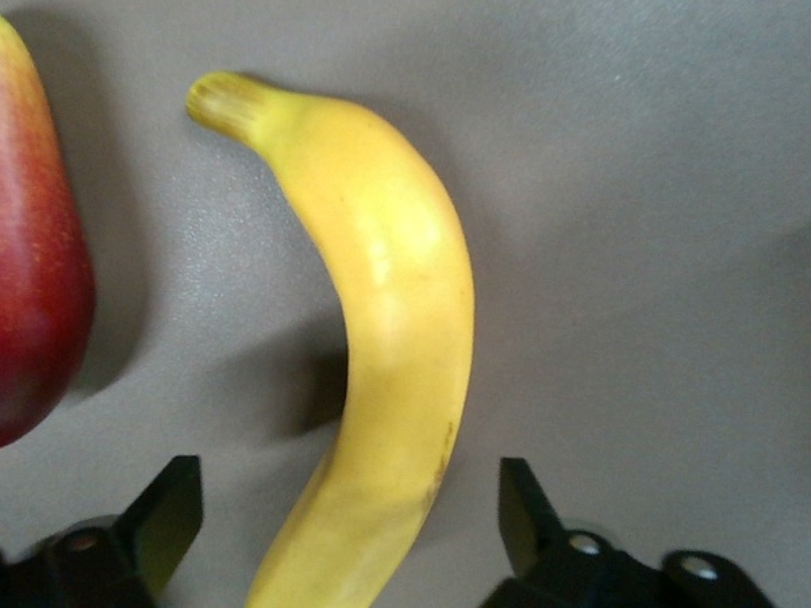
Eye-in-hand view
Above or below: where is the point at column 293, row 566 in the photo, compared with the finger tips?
below
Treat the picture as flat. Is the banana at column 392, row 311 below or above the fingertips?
above
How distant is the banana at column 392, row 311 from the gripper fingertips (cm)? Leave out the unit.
6.6
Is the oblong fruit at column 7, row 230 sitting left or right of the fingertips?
left
